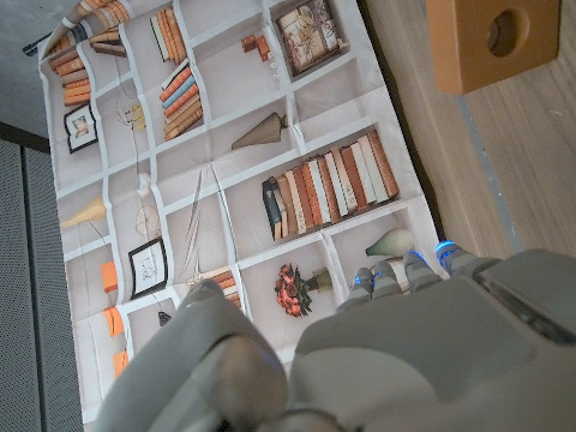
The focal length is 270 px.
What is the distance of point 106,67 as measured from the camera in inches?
29.57

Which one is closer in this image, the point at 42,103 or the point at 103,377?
the point at 103,377

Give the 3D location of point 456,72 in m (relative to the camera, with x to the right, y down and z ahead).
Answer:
(0.101, -0.079, 0.153)

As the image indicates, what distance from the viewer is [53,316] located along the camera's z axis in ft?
4.015

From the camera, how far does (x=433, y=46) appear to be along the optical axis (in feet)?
0.546

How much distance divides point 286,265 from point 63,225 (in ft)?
2.000

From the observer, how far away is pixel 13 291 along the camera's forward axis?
3.790 ft

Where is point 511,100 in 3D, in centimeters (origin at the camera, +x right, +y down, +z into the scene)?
(16.8, -8.0, 18.7)

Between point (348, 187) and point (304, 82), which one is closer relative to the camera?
point (348, 187)

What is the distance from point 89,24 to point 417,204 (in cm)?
93.6

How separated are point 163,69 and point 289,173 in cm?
41.5

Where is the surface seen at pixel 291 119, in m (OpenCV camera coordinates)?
(0.010, -0.185, 0.570)

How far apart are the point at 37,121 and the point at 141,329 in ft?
4.287

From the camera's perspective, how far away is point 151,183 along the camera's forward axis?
664 mm

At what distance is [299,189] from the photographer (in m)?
0.543

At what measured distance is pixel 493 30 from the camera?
151mm

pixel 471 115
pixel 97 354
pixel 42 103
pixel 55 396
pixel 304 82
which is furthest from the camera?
pixel 42 103

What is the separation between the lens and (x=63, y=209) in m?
0.748

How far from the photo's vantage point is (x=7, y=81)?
116.6cm

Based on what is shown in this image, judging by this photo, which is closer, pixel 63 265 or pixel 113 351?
pixel 113 351

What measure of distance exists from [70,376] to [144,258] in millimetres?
951

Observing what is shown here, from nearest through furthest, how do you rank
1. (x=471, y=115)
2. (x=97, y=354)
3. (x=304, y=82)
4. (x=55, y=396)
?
(x=471, y=115) < (x=304, y=82) < (x=97, y=354) < (x=55, y=396)

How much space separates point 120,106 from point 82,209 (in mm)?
260
